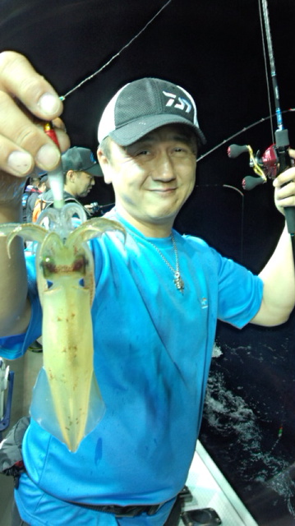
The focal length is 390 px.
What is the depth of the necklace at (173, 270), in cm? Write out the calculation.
Edges: (171, 238), (184, 287)
Physical span ≈ 10.2 cm
Apparent span = sqrt((184 - 171)^2 + (287 - 238)^2) = 51 px
Distance = focal length * physical span / apparent span = 390 * 10.2 / 51 = 78.0 cm
